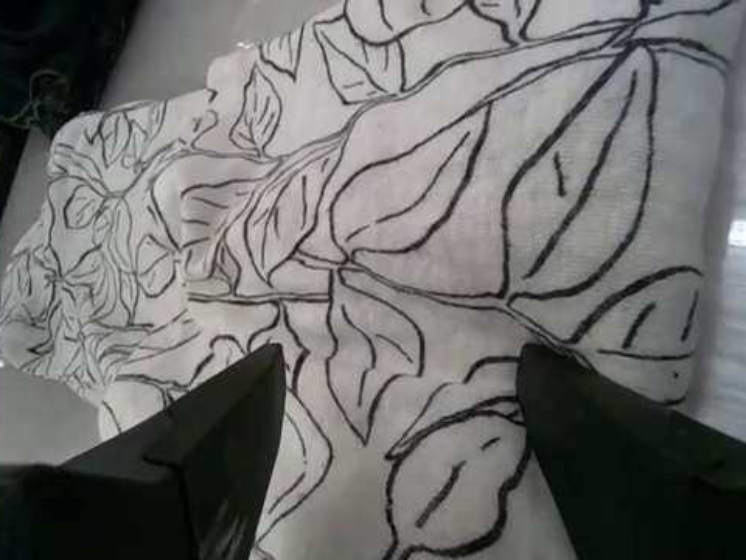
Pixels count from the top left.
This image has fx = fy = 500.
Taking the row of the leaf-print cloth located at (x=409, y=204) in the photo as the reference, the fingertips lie below it.
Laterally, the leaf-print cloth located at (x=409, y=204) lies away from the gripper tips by 3 millimetres to the right.
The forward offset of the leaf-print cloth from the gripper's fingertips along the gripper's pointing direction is 39 millimetres.
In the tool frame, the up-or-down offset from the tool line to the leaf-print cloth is 28 millimetres up.
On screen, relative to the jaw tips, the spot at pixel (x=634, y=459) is lower.
